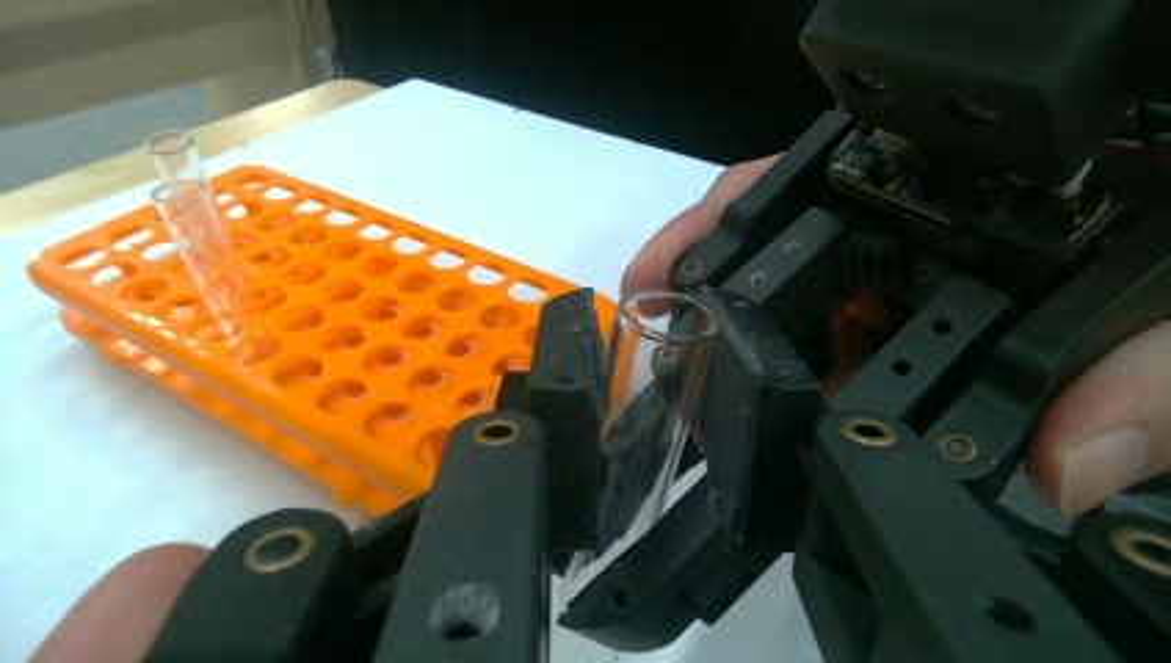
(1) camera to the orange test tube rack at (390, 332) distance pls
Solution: 0.243 m or so.
